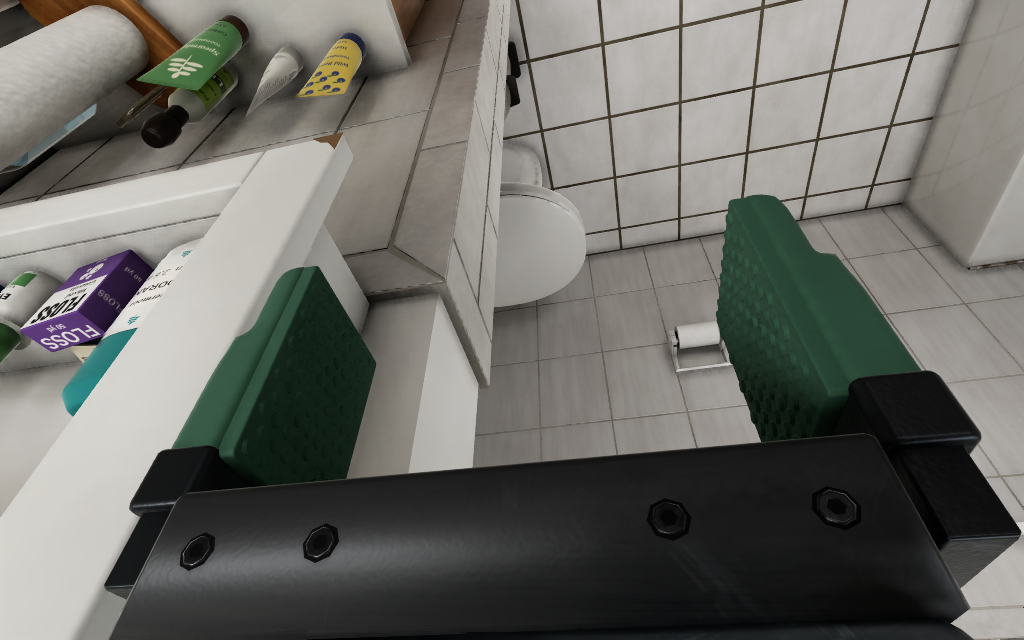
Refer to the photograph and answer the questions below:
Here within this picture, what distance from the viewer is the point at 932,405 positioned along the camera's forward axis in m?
0.068

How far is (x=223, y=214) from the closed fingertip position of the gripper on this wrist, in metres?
0.200

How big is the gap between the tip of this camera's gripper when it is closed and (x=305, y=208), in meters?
0.161

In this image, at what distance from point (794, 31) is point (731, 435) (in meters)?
1.091

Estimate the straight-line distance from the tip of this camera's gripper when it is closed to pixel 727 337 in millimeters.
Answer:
50

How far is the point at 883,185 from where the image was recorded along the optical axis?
5.623 feet

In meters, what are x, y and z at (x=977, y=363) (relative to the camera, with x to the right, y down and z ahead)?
(1.176, 0.110, 1.305)

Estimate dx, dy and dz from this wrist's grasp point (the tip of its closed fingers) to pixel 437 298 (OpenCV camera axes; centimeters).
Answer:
(-5.4, -0.8, 21.7)

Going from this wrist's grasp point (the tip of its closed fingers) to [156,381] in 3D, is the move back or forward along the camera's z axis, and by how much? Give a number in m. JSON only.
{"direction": "forward", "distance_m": 0.046}

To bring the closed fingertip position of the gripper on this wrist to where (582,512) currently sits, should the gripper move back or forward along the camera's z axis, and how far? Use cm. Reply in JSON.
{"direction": "back", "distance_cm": 6.9}

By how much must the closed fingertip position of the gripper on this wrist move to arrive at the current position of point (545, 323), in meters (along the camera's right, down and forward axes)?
(0.109, 0.018, 1.606)

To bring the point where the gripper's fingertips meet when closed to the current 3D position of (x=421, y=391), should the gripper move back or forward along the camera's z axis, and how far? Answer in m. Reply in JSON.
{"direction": "forward", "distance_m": 0.162}

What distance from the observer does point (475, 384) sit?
414 millimetres

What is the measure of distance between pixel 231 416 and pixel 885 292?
1.834 m

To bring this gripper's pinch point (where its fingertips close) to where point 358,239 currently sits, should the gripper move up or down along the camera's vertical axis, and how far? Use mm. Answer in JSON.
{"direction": "up", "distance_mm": 57}

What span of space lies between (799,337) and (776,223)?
0.095 ft

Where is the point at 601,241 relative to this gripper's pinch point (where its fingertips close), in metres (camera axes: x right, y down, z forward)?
(0.324, -0.280, 1.759)

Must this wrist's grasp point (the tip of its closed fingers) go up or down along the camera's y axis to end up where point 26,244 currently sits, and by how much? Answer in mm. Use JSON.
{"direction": "up", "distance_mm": 39}

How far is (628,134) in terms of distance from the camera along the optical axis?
1601 millimetres

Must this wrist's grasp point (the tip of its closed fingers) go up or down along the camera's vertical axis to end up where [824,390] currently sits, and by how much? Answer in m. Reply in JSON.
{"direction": "down", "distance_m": 0.017}
